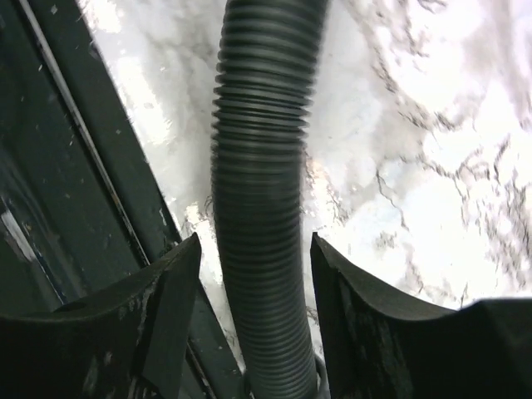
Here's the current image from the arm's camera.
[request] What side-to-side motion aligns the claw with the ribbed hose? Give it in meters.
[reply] 0.007 m right
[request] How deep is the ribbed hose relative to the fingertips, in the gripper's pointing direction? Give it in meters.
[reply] 0.032 m
